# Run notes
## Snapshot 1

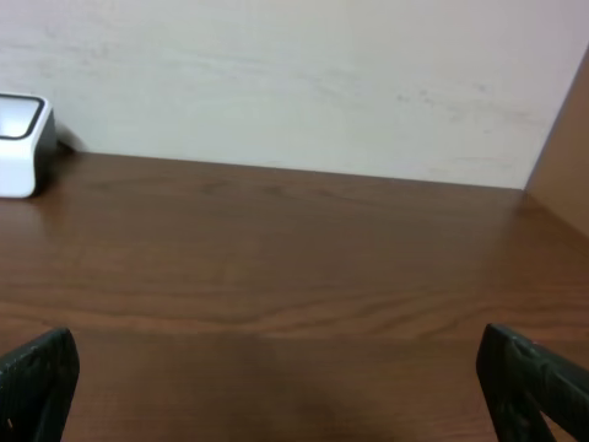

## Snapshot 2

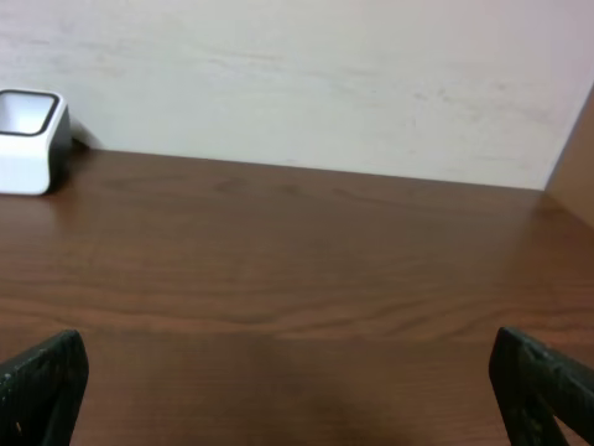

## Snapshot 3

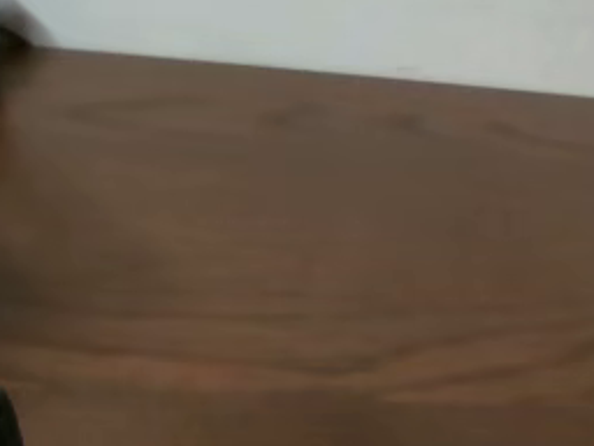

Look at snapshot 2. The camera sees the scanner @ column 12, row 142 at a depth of 41.1 cm.
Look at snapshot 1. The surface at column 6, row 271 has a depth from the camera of 33.2 cm.
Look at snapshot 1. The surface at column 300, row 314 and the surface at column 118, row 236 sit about 20.6 cm from each other.
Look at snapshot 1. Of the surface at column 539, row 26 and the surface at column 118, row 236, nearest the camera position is the surface at column 118, row 236.
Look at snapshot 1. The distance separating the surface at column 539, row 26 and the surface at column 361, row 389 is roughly 54.7 cm.
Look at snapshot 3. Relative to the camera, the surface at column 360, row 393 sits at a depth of 32.4 cm.
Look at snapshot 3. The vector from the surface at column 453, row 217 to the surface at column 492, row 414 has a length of 15.0 cm.
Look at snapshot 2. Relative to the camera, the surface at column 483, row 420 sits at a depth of 28.3 cm.
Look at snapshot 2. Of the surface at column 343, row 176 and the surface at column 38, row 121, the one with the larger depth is the surface at column 343, row 176.
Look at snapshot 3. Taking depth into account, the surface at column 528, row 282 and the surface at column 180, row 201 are 19.9 cm apart.
